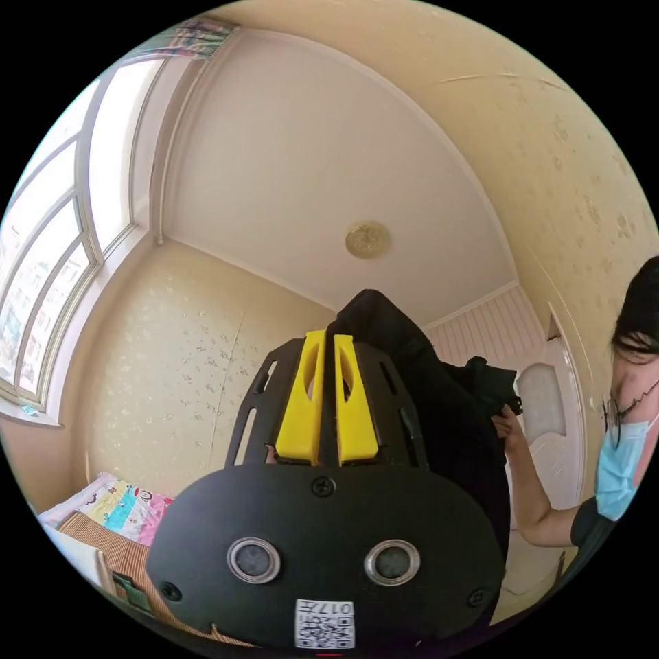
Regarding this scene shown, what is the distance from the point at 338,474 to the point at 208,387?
2132mm

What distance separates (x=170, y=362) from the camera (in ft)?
5.108

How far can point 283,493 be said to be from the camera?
44mm

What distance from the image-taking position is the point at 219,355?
188.6 cm

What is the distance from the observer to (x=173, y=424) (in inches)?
53.36

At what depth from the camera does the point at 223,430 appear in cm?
161.5

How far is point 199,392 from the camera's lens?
5.329ft

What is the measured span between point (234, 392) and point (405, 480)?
214.1 cm

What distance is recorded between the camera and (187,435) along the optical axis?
1.394 meters

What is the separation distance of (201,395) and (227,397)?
27.4cm

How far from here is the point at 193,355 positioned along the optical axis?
172.6 cm

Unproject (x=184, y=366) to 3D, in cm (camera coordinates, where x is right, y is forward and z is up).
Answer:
(-151.4, 163.1, -31.0)

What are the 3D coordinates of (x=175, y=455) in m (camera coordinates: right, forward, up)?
(-1.475, 1.244, -1.123)

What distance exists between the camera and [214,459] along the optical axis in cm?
145.0

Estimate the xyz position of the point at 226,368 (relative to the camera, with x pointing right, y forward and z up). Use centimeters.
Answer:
(-113.4, 188.0, -34.6)
